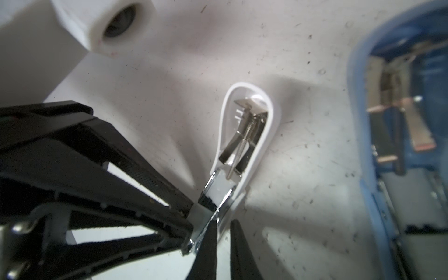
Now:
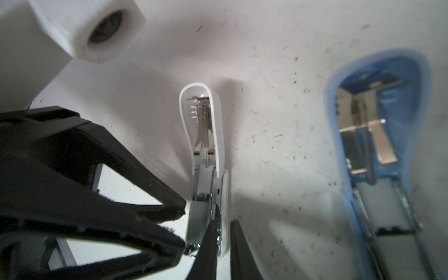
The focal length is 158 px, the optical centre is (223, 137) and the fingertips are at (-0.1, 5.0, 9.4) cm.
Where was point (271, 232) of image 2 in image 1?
[278, 227]
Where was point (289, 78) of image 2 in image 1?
[302, 58]
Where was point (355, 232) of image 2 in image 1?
[377, 229]
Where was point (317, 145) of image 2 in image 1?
[332, 132]
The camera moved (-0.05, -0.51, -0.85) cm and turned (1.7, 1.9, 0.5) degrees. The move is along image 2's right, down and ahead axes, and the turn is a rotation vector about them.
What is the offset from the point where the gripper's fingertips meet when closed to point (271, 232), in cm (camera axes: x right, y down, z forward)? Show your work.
Match in image 1: (278, 227)
Lens distortion: small
Without the rotation = (278, 227) rotated by (-1.7, -1.9, -0.5) degrees = (274, 232)
Parallax in x = 274 − 271 = 3 px, too small to triangulate
Estimated depth ≈ 10.1 cm
Right of the camera ≈ 3.1 cm
Down from the camera ≈ 5.7 cm
From the fingertips = (right, down, depth) − fingertips = (3.1, 5.7, 10.1) − (-0.1, 5.0, 9.4) = (3.2, 0.7, 0.7) cm
Between the fingers? maybe
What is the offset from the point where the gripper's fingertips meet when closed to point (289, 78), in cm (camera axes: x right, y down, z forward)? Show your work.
Match in image 1: (302, 58)
Lens distortion: small
Without the rotation = (302, 58) rotated by (-1.7, -1.9, -0.5) degrees = (294, 64)
Parallax in y = 64 − 78 = -14 px
Pixels from centre = 64 − 137 = -73 px
Depth = (focal length × move down − pixels from centre × move ahead) ÷ parallax = (158 × (-0.51) − (-73) × (-0.85)) ÷ (-14) = (-80.58 − 62.05) ÷ (-14) = -142.63 ÷ (-14) = 10.2 cm
Right of the camera ≈ 4.3 cm
Down from the camera ≈ -3.6 cm
From the fingertips = (right, down, depth) − fingertips = (4.3, -3.6, 10.2) − (-0.1, 5.0, 9.4) = (4.4, -8.6, 0.8) cm
Between the fingers? no
